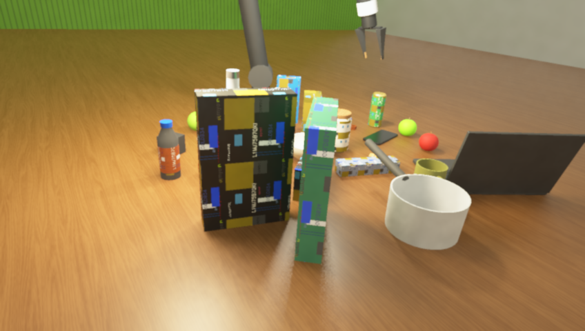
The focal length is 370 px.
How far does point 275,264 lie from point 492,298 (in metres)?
0.40

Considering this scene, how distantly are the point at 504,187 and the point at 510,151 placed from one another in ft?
0.43

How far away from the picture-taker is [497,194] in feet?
3.37

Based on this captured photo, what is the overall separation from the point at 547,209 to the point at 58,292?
1.12 metres

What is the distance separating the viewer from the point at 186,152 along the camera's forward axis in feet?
3.81

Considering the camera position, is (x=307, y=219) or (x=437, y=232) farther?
(x=437, y=232)

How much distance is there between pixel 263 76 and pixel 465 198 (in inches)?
36.25

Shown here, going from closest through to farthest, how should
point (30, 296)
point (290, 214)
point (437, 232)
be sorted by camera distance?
point (30, 296) → point (437, 232) → point (290, 214)

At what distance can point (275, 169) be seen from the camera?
78.2 cm

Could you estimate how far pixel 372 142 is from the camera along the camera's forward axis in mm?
995

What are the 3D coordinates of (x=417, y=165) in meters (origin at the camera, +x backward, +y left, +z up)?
(-0.953, -0.323, 0.001)

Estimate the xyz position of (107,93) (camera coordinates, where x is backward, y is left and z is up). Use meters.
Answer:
(-1.700, 0.850, 0.332)

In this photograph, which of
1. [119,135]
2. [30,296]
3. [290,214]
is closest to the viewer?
[30,296]

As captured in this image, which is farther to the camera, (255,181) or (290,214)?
(290,214)

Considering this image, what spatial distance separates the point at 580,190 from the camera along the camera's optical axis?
3.549 feet

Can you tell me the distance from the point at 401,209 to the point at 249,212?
1.071 ft

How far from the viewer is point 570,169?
121.6cm

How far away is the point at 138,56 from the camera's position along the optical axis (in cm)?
257.7

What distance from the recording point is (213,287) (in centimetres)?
64.9

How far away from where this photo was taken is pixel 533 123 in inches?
65.69

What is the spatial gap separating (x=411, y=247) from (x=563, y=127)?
1.33 metres

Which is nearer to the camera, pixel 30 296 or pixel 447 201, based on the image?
pixel 30 296

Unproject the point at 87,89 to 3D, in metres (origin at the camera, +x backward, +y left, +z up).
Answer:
(-1.732, 0.962, 0.354)
